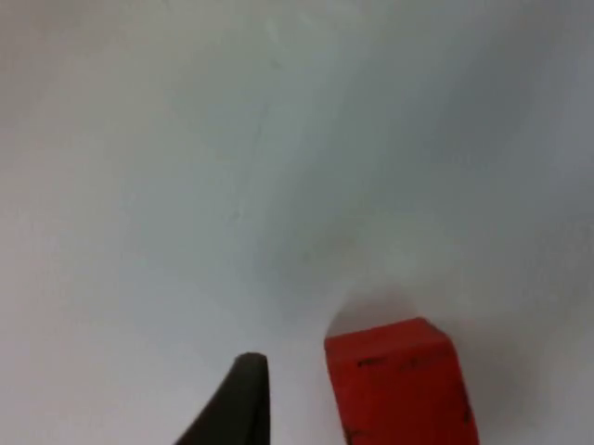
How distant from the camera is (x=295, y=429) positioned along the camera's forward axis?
0.25 m

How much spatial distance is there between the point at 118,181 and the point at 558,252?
0.20 metres

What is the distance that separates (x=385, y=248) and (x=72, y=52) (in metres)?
0.17

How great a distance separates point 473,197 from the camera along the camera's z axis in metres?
0.26

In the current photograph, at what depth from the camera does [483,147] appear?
0.26m

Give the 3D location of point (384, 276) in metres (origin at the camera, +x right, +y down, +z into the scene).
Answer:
(0.040, 0.017, 0.256)

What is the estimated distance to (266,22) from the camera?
0.27m

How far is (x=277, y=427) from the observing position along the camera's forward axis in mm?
255

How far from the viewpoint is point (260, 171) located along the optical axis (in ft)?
0.85

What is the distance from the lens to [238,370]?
10.2 cm

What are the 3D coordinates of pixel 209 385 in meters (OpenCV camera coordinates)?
(-0.039, 0.066, 0.256)

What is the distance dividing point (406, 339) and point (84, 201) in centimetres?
15.6

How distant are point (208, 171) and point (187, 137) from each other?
0.061ft

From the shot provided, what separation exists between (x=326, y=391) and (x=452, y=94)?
0.483 feet

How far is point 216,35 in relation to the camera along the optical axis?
265 mm

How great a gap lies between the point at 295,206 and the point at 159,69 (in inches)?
3.54

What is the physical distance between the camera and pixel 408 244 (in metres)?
0.26

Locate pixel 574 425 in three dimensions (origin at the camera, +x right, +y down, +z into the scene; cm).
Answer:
(12.3, 8.3, 25.2)
